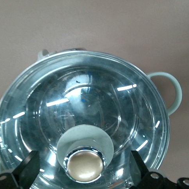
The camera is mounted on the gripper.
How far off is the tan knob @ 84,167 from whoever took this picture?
6.2 inches.
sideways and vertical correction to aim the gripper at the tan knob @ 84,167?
0.0 inches to the left; 0.4 inches down.
